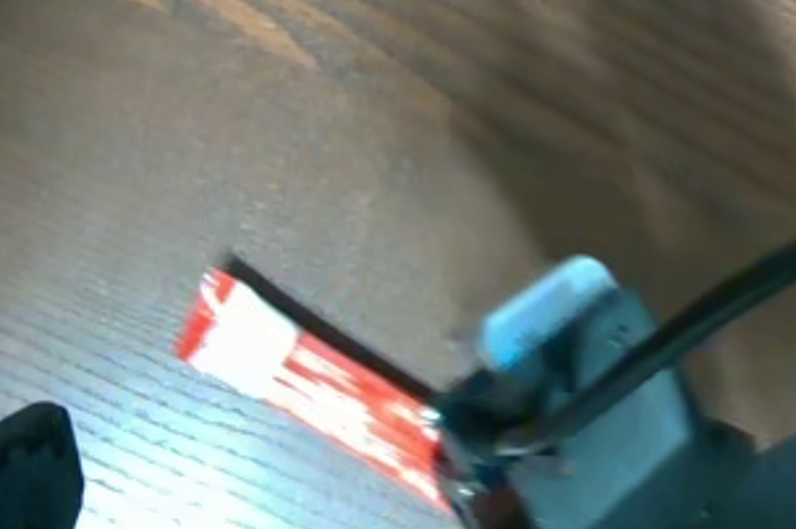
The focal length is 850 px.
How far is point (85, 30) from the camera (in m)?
0.320
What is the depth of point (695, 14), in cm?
34.9
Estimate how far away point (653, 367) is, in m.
0.197
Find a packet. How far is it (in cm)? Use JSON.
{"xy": [307, 373], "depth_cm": 31.3}
